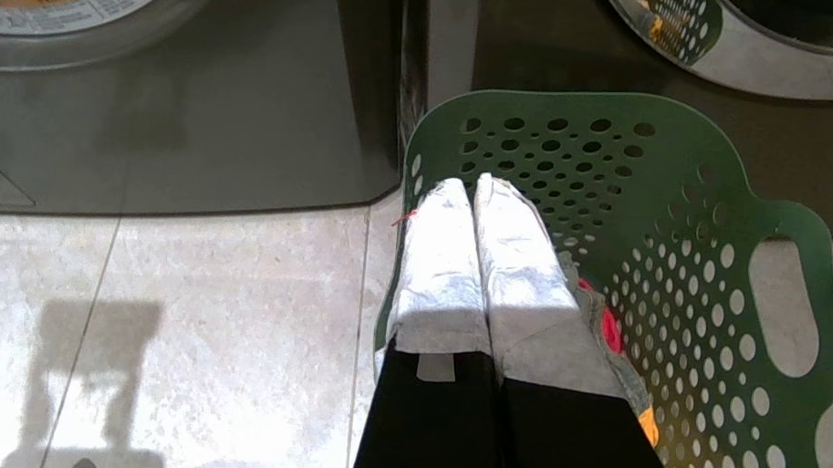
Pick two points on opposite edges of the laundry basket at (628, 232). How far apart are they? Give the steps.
Real span ≈ 33.3 cm
Edge pixels: (506, 91), (814, 448)
Apparent span = √((814 − 506)² + (448 − 91)²) = 472 px
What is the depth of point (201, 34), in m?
0.506
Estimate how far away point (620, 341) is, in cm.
64.0
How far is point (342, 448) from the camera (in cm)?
64.9
